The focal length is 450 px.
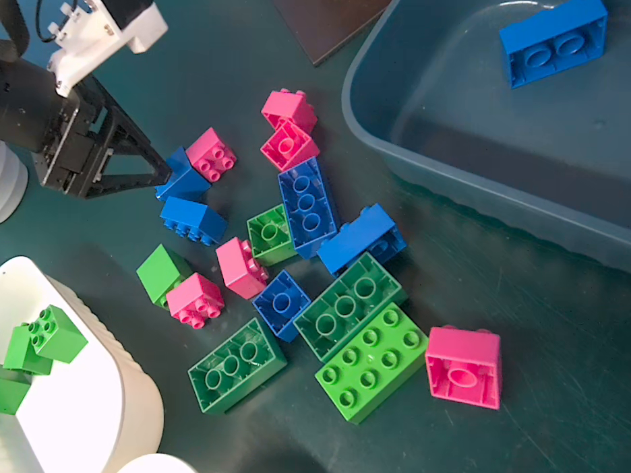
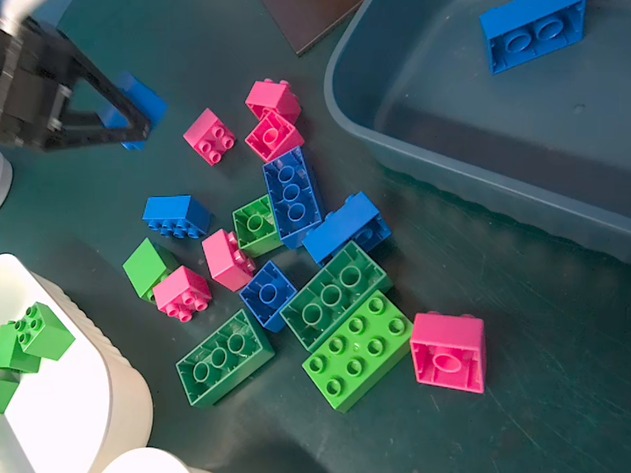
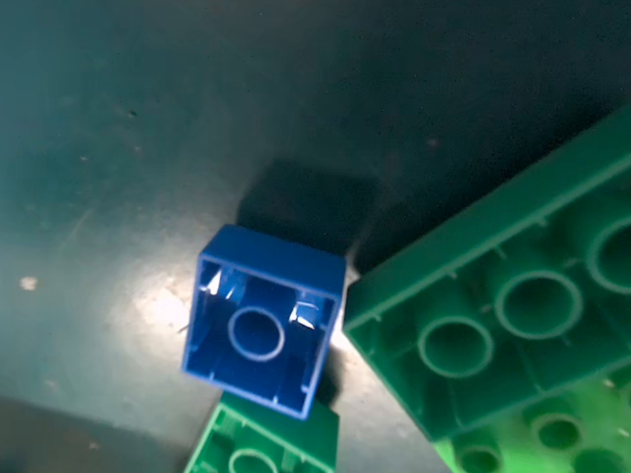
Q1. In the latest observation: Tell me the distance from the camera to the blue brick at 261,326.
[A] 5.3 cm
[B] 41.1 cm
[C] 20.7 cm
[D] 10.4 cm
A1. [D] 10.4 cm

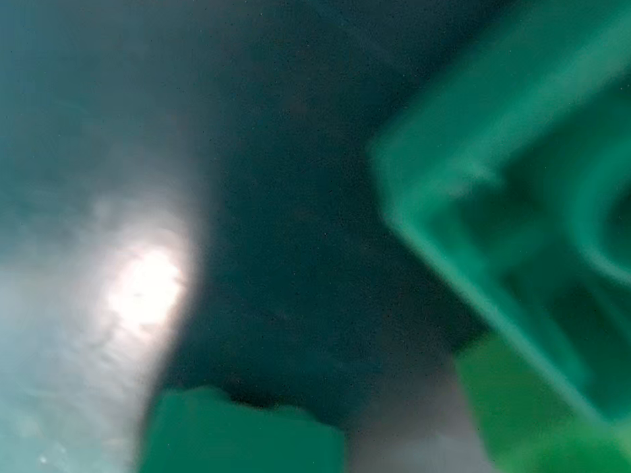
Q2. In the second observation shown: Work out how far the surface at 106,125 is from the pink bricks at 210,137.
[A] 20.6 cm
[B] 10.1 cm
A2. [B] 10.1 cm

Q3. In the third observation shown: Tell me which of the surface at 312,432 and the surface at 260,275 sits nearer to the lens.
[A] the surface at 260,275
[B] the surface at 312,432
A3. [A] the surface at 260,275

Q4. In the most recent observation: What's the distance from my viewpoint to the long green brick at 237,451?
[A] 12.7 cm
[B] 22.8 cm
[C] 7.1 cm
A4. [C] 7.1 cm

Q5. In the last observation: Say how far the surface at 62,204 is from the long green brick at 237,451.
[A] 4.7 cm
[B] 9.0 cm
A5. [A] 4.7 cm

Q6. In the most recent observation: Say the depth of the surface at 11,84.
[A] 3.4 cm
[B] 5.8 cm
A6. [B] 5.8 cm

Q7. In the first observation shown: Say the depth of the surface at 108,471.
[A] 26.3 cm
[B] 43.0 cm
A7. [A] 26.3 cm

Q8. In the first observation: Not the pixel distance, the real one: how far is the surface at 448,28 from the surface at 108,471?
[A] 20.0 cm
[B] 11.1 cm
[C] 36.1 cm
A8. [C] 36.1 cm

